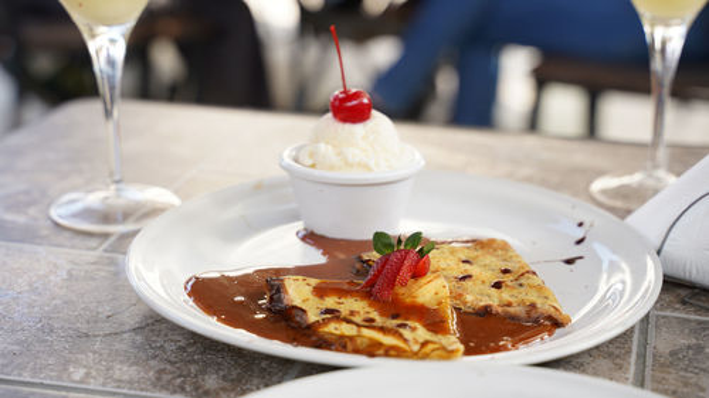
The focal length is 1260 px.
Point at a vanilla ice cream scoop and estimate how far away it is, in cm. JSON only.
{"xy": [356, 146], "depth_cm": 67.2}
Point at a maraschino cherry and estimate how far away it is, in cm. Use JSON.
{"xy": [348, 97], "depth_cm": 67.7}
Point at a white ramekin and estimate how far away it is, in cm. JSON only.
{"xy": [350, 197], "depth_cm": 67.1}
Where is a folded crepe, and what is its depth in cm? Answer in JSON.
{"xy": [370, 316], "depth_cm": 54.4}
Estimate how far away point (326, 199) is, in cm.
67.2
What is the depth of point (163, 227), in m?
0.637
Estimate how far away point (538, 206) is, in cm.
69.7
